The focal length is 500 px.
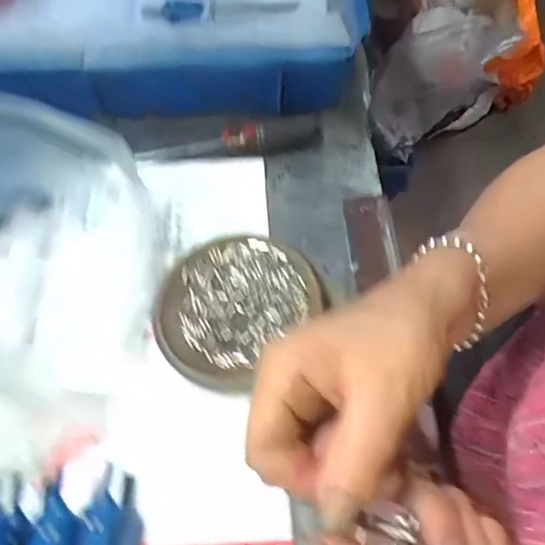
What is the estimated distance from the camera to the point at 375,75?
102.4 cm

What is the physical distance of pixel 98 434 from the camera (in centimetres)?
34.0

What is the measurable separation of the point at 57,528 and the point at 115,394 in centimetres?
9.4

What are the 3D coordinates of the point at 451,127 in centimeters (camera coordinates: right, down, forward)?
(40.2, -32.5, 113.5)

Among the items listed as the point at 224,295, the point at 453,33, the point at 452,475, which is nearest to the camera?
the point at 224,295

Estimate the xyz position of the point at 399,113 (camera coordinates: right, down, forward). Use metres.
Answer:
(0.258, -0.324, 1.028)

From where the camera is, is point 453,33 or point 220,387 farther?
point 453,33

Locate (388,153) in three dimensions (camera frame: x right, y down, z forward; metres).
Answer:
(0.244, -0.249, 1.058)

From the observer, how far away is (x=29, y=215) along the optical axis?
1.264ft

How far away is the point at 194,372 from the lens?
1.081 feet

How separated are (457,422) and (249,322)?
0.644 ft

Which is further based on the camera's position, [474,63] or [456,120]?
[456,120]

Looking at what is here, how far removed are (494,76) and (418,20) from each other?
17.9 centimetres

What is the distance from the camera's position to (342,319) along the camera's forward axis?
0.704 feet

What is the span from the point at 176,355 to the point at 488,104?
3.300ft

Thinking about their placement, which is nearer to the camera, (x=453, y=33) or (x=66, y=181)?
(x=66, y=181)

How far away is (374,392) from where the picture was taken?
0.20 metres

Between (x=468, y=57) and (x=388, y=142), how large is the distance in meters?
0.25

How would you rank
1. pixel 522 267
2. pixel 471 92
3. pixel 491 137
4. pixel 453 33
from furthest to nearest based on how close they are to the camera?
1. pixel 491 137
2. pixel 471 92
3. pixel 453 33
4. pixel 522 267

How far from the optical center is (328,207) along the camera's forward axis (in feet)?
1.32

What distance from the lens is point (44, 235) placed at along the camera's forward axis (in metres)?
0.38

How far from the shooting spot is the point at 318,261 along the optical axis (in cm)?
38.3

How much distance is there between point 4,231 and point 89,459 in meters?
0.18
